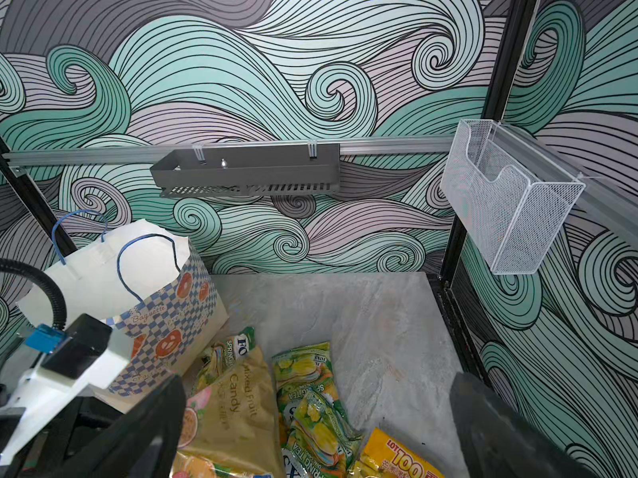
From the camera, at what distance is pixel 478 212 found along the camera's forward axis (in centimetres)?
47.6

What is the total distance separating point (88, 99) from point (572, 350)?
106.4 centimetres

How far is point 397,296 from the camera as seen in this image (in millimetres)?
771

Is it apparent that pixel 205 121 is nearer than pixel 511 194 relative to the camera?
No

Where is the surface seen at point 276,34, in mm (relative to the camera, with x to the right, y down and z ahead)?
(-85, -386, 536)

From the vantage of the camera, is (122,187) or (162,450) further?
(122,187)

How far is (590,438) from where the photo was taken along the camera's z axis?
38.2 centimetres

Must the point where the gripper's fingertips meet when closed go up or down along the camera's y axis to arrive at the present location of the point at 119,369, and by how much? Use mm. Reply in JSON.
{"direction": "down", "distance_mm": 42}

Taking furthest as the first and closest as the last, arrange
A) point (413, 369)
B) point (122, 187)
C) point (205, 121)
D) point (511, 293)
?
point (122, 187)
point (205, 121)
point (413, 369)
point (511, 293)

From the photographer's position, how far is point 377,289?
793mm

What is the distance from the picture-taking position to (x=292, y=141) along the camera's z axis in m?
0.651

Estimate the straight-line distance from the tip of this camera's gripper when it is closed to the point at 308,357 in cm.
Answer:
53.9

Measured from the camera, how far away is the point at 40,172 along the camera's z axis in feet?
2.459

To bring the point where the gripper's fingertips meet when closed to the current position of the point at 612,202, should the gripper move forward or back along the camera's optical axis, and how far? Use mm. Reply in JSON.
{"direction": "forward", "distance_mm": 214}

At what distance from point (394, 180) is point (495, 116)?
9.47 inches

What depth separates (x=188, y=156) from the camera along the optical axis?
0.653m

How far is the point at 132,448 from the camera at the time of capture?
69 millimetres

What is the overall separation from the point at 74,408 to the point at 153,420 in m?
0.223

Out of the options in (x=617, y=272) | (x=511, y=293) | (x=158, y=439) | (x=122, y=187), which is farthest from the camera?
(x=122, y=187)

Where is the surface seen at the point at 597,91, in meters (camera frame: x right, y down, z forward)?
(0.371, -0.185, 0.358)

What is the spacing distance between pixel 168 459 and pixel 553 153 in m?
0.562

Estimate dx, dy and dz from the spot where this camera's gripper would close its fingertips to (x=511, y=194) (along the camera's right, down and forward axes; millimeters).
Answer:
(276, -109, 290)

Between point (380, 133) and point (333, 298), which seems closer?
point (380, 133)

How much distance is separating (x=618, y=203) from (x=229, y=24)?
673 millimetres

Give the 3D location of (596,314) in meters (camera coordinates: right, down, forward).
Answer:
(0.377, 0.096, 0.369)

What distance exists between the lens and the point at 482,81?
1.826ft

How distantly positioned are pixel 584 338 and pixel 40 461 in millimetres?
606
